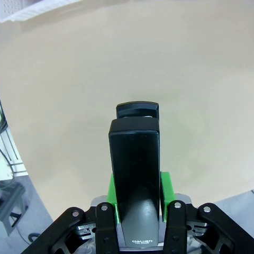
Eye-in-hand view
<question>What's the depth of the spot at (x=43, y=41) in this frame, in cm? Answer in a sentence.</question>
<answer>The camera sees the spot at (x=43, y=41) at a depth of 31.3 cm.</answer>
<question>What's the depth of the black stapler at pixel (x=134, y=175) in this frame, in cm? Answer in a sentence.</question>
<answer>The camera sees the black stapler at pixel (x=134, y=175) at a depth of 10.2 cm.</answer>
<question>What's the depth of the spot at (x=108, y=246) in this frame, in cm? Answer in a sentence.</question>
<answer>The camera sees the spot at (x=108, y=246) at a depth of 7.6 cm.</answer>
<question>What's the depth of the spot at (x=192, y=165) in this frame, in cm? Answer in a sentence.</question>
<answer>The camera sees the spot at (x=192, y=165) at a depth of 40.6 cm.</answer>
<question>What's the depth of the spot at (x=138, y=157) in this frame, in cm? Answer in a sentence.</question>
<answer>The camera sees the spot at (x=138, y=157) at a depth of 9.8 cm.</answer>
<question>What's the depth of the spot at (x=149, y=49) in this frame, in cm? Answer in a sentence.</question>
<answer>The camera sees the spot at (x=149, y=49) at a depth of 32.3 cm.</answer>
